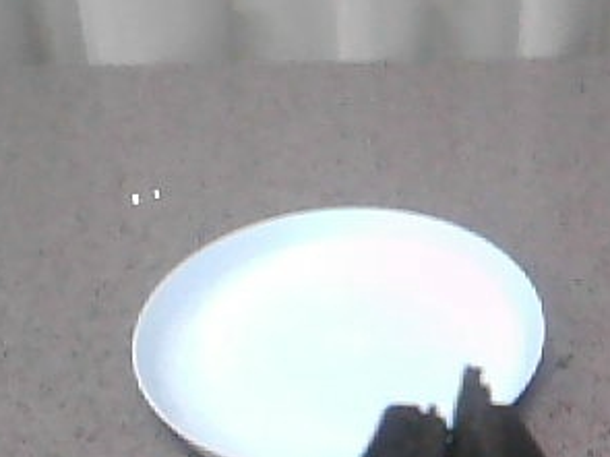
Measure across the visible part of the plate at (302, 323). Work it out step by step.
Physical size ≈ 18.1 cm
Opposite edges: (160, 417), (504, 253)
Size in the image = sqrt((504 - 160)^2 + (417 - 253)^2) = 381 px
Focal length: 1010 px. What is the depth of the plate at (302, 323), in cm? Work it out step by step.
Distance = focal length * physical size / size in the image = 1010 * 18.1 / 381 = 48.0 cm
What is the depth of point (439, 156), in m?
0.62
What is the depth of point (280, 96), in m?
0.69
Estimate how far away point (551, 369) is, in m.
0.47
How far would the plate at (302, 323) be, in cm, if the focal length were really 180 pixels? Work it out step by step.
Distance = focal length * physical size / size in the image = 180 * 18.1 / 381 = 8.6 cm
